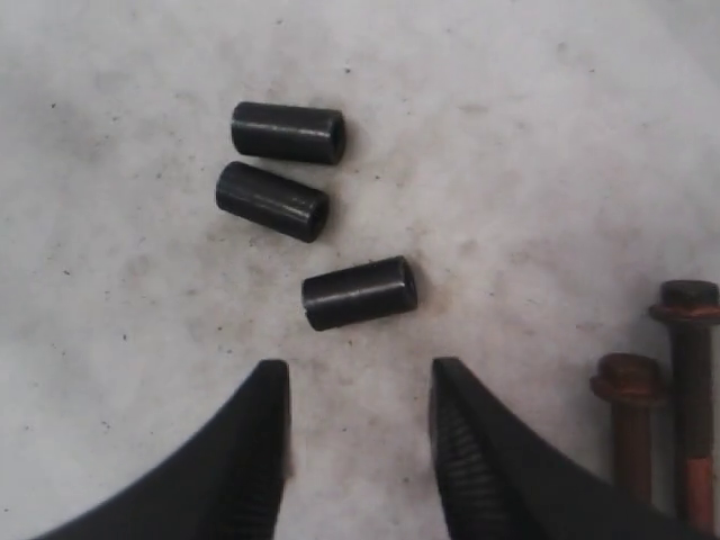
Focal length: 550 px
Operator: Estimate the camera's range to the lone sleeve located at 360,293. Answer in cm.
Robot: Approximately 16.8 centimetres
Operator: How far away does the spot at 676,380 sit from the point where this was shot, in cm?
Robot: Approximately 15.3 centimetres
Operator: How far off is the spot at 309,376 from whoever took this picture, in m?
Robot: Approximately 0.189 metres
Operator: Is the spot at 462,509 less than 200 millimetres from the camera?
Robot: Yes
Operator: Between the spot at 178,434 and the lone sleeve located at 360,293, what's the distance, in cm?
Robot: Approximately 9.2 centimetres
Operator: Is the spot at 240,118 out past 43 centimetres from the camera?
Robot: No
